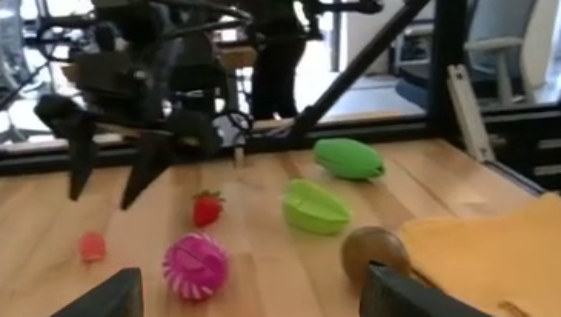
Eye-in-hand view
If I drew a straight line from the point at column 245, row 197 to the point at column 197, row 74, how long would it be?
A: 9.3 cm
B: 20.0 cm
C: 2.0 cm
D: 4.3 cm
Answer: B
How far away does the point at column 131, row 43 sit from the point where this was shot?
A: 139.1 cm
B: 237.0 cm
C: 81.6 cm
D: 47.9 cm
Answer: D
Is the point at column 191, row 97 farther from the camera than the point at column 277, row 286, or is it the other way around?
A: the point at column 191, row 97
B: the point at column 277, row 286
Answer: A
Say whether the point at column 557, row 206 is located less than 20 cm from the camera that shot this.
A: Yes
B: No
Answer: B
